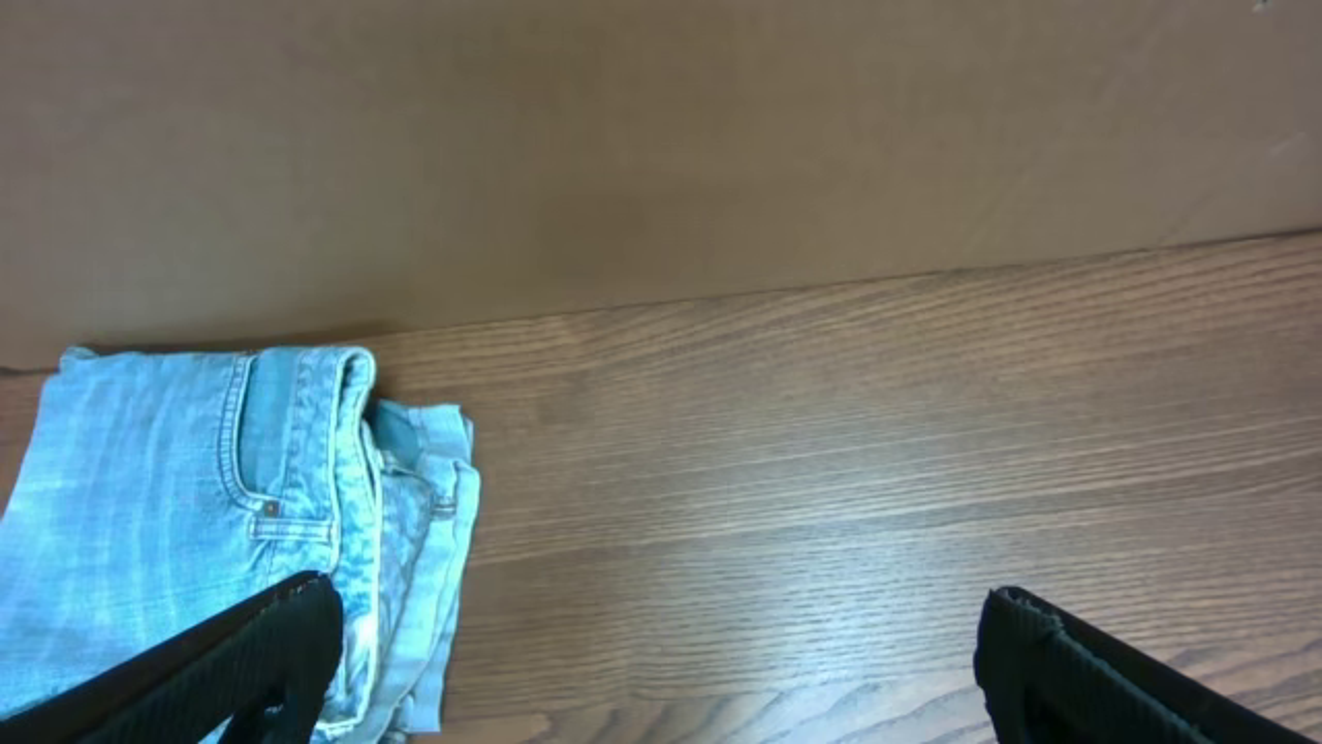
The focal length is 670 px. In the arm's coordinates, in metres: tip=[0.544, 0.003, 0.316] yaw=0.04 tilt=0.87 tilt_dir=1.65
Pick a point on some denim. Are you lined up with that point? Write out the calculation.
Denim: pixel (222, 474)
Spot straight below the gripper: (681, 655)
Offset right in the image ≈ -0.273 m
Offset up in the image ≈ 0.095 m
Image right, in the arm's axes = (cos(yaw), sin(yaw)) = (cos(0.04), sin(0.04)) = (0.999, 0.040)
Image up, in the arm's axes = (-sin(yaw), cos(yaw)) = (-0.040, 0.999)
Move = offset right × image right + offset up × image up = -0.273 × (0.999, 0.040) + 0.095 × (-0.040, 0.999) = (-0.277, 0.084) m
Target = tip + move = (0.544, 0.003) + (-0.277, 0.084) = (0.267, 0.087) m
Distance to move = √((-0.277)² + 0.084²) = 0.289 m
Lined up (within 0.02 m)? 0.289 ≥ 0.02, so no
